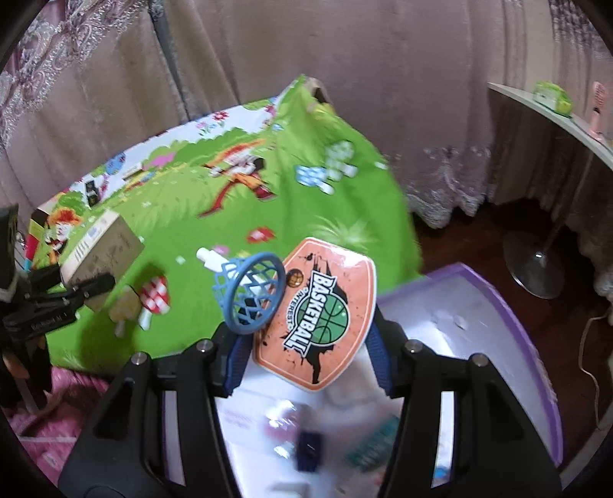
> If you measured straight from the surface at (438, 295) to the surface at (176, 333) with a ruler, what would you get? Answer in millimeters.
About 265 millimeters
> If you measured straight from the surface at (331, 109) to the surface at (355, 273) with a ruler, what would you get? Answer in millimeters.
About 285 millimeters
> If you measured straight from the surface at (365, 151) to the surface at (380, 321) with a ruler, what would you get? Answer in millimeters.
About 221 millimeters
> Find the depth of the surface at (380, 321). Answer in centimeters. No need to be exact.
About 10 centimeters
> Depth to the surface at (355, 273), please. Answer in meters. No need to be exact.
About 0.11 meters
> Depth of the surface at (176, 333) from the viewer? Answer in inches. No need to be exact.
About 8 inches
